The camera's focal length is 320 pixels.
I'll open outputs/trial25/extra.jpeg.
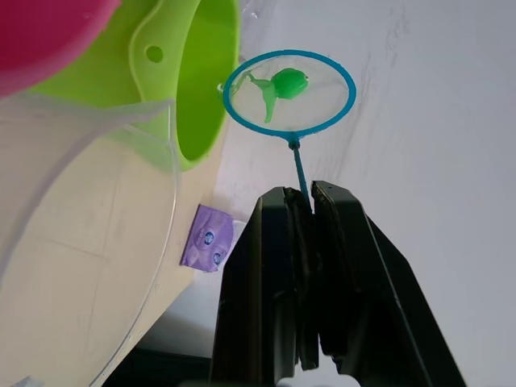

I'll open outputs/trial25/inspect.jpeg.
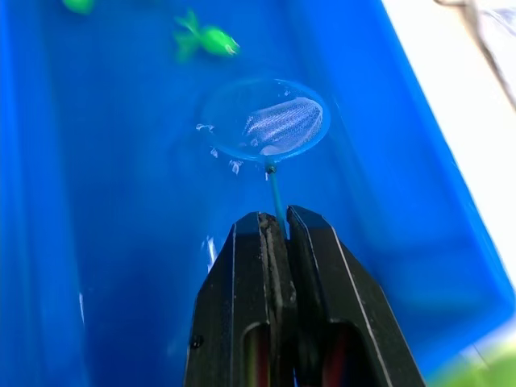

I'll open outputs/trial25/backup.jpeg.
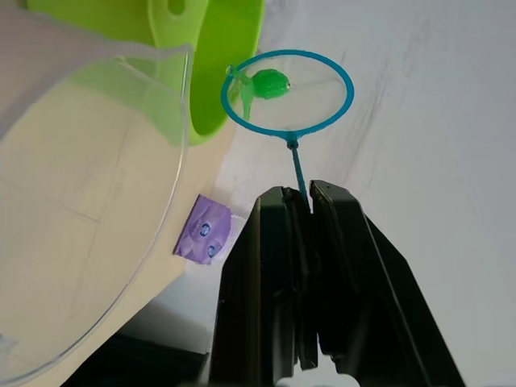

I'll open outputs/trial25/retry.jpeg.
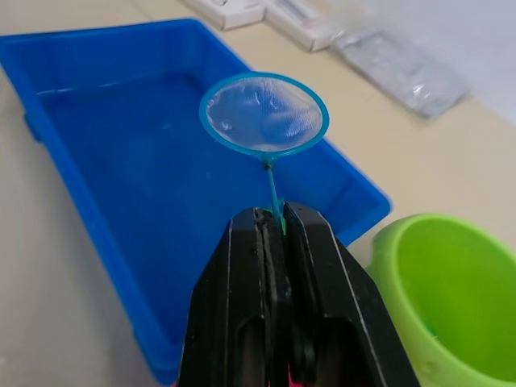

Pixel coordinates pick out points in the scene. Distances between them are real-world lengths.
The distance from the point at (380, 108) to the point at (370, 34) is 0.210 m.
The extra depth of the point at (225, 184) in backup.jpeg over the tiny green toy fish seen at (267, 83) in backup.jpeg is 0.509 m.
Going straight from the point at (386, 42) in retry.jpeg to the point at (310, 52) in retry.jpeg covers 0.164 m.
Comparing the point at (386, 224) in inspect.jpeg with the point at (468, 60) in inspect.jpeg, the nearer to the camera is the point at (386, 224) in inspect.jpeg.
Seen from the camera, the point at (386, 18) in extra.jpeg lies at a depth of 0.526 m.
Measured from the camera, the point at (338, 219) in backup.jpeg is 0.068 m away.
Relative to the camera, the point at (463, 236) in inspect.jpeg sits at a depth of 0.145 m.
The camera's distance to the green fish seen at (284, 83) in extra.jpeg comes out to 0.182 m.
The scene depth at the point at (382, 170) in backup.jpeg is 0.614 m.
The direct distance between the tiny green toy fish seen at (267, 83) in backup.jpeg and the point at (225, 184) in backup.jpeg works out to 0.518 m.
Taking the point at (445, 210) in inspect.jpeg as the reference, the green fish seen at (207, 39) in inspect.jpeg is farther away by 0.041 m.
